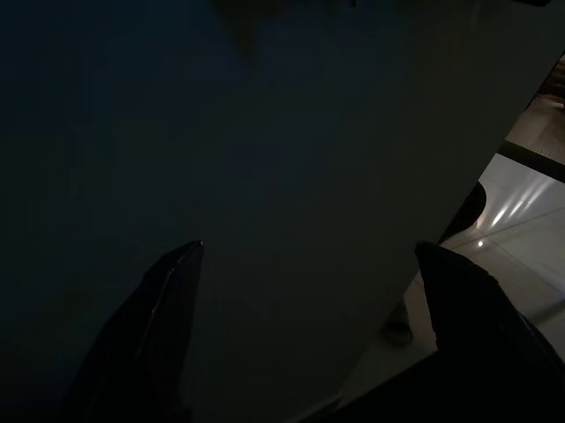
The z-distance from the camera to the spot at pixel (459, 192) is 44.6 centimeters.
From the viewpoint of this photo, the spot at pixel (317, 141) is 26.9 centimeters away.
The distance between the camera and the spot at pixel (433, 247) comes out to 10.4 centimeters.
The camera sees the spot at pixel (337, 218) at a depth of 34.8 centimeters.
